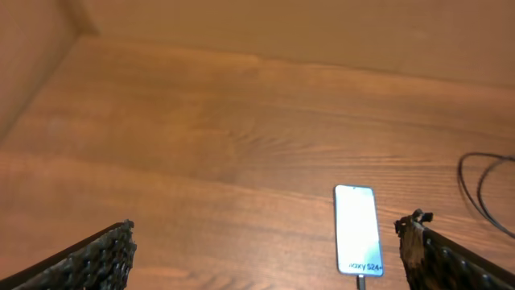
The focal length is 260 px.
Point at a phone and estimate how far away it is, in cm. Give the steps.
Location: (358, 242)
Endpoints: (355, 186), (360, 274)
Apparent span = √((360 - 355)² + (274 - 186)²) = 88 px
True span ≈ 15.7 cm
Distance from the camera = focal length × true span / apparent span = 260 × 15.7 / 88 = 46.4 cm
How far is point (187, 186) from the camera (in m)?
0.51
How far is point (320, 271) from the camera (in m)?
0.44
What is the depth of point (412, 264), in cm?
8.9
